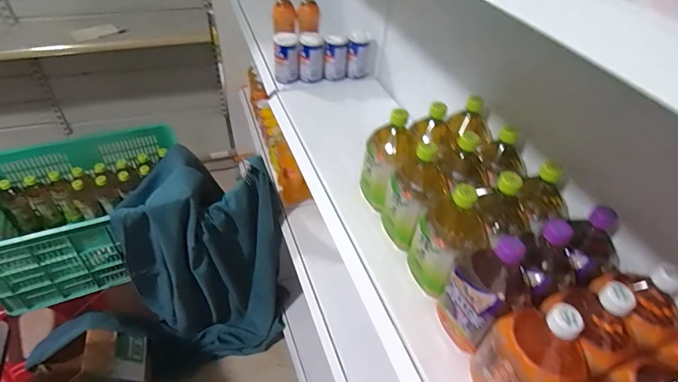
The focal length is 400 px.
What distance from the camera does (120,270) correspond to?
48.05 inches

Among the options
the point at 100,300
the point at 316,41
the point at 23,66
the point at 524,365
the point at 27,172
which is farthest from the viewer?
the point at 23,66

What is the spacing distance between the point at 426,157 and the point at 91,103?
2275mm

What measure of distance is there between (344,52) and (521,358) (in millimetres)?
869

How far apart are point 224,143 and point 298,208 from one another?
122.4cm

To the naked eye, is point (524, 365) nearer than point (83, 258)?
Yes

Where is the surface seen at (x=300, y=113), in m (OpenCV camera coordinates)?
(-0.100, -0.200, 1.019)

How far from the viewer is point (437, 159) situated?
673mm

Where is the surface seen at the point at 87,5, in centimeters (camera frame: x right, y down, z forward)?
(-119.2, -87.9, 187.1)

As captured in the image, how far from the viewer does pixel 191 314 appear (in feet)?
4.982

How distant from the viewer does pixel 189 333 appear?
154.0 cm

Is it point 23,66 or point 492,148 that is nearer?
point 492,148

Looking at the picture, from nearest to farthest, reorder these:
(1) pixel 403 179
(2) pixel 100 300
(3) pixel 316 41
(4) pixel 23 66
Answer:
(1) pixel 403 179 → (3) pixel 316 41 → (2) pixel 100 300 → (4) pixel 23 66

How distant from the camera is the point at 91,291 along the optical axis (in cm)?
121.5

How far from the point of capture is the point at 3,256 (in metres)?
1.029

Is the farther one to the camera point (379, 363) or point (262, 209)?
point (262, 209)

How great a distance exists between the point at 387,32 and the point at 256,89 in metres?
0.767

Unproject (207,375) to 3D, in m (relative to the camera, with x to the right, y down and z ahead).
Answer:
(-0.508, 0.710, 1.523)

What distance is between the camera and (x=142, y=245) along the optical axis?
1197mm

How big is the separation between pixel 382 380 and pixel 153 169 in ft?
3.211

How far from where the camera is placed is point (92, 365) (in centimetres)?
116.8

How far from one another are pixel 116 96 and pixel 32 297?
1446mm

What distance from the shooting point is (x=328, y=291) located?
1.261 metres
